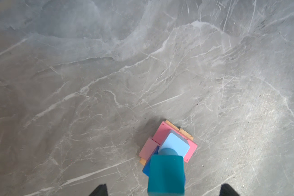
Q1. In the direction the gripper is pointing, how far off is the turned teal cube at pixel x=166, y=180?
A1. 3.1 centimetres

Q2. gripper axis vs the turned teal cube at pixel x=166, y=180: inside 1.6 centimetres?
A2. no

